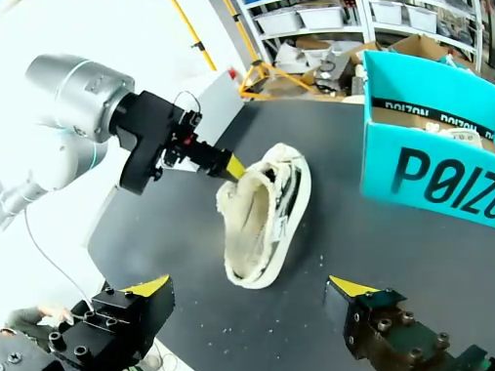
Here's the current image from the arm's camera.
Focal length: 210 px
[request] Grasp planning: width of the shoe?
[reply] Roughly 13.5 cm
[request] How far is the table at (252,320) from me, looking through this camera?
[reply] Roughly 28.3 cm
[request] Guess how far the insole is from the lens.
[reply] Roughly 32.0 cm
